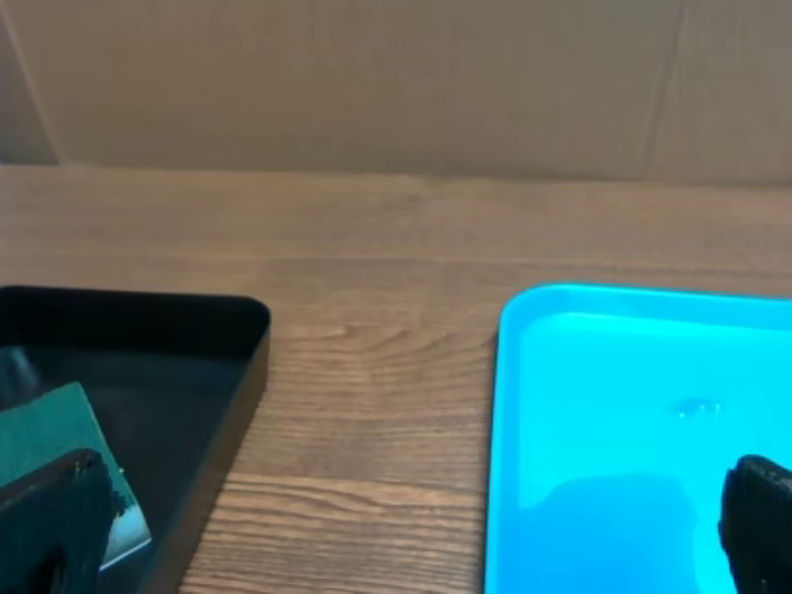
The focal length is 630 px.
The green sponge at [8, 443] lies to the gripper's left.
The fingertips would draw level with the green sponge at [8, 443] after a forward move of 5.7 inches.
